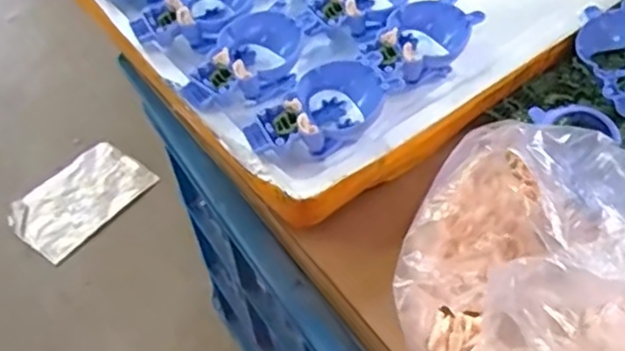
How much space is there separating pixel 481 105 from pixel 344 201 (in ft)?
0.407

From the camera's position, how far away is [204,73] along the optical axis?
0.469 meters

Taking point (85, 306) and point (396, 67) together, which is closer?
point (396, 67)

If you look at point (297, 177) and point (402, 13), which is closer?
point (297, 177)

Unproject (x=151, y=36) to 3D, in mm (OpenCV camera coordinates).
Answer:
(-119, -104, 506)

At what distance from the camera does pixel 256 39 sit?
1.630ft

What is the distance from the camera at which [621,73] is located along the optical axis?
18.80 inches

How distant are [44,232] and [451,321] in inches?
31.05

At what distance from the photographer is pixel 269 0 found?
1.693ft

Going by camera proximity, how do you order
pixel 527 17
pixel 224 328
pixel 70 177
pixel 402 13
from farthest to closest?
1. pixel 70 177
2. pixel 224 328
3. pixel 527 17
4. pixel 402 13

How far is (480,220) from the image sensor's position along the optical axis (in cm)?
41.6

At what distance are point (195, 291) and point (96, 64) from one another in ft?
1.828

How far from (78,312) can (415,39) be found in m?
0.641

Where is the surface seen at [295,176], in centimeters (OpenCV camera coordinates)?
(-1.1, 0.0, 42.8)

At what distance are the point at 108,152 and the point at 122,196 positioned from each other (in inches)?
3.97

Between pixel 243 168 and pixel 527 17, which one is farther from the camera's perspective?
pixel 527 17

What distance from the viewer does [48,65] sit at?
127.7 cm

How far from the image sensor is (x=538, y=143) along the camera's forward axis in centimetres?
35.9

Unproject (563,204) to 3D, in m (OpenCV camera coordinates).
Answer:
(0.133, 0.015, 0.348)

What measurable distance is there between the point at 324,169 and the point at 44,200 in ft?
2.516

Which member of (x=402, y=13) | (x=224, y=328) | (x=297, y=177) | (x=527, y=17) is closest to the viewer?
(x=297, y=177)

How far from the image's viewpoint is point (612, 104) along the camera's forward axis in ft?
1.491

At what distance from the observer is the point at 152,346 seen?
88.7 cm
